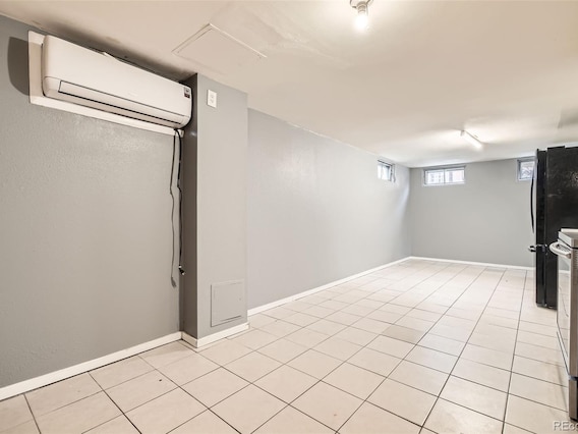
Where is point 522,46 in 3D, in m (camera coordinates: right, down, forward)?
(1.69, -1.23, 1.99)

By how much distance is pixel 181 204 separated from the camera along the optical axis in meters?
2.66

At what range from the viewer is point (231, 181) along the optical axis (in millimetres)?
2771

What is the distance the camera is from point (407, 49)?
80.6 inches

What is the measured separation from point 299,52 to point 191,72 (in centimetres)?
102

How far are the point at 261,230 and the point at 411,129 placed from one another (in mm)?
2677

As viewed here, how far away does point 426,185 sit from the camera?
716 centimetres

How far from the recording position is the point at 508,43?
1962mm

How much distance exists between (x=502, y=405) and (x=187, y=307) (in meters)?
2.45

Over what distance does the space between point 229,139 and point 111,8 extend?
1.25 metres

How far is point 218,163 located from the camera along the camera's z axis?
265 centimetres

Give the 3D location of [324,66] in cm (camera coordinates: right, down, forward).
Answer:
(30, -125, 233)

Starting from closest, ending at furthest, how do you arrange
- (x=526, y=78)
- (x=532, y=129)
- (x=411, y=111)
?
(x=526, y=78), (x=411, y=111), (x=532, y=129)

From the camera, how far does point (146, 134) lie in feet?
7.96

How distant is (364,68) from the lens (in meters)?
2.35

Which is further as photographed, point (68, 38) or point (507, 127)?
point (507, 127)

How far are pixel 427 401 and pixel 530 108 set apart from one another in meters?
3.37

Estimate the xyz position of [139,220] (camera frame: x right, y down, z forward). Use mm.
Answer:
(-1261, 30, 2391)

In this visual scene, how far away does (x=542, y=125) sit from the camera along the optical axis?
375 cm

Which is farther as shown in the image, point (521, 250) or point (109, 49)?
point (521, 250)

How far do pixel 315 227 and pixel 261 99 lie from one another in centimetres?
201

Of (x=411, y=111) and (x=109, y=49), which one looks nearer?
(x=109, y=49)

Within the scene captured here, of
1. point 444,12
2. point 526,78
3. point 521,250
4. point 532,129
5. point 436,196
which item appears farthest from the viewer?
point 436,196
